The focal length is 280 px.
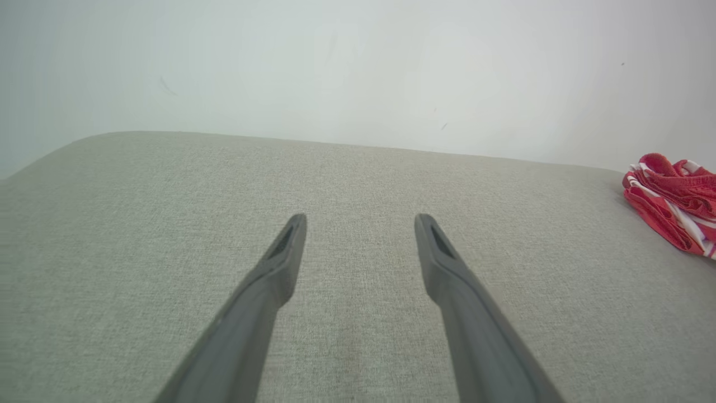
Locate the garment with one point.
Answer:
(673, 205)

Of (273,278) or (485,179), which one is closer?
(273,278)

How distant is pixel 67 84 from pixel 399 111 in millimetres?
644

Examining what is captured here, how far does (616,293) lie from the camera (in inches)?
9.08

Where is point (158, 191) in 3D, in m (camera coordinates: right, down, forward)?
(-0.192, -0.001, 0.261)

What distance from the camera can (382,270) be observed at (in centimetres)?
21.4

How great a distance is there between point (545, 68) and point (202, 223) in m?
0.696

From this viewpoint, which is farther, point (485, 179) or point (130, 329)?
point (485, 179)

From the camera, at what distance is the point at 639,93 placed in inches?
24.50

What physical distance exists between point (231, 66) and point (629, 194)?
680 millimetres

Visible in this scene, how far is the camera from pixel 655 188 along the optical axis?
1.197 feet

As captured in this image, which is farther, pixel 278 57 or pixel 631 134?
pixel 631 134

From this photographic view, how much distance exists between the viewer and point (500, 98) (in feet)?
1.932

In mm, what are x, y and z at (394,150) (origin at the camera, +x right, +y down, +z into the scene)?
(61, -67, 431)

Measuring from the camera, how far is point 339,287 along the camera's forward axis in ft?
0.644

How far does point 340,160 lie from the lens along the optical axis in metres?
0.361

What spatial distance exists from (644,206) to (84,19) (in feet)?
3.008

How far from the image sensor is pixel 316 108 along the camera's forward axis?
55.9 cm
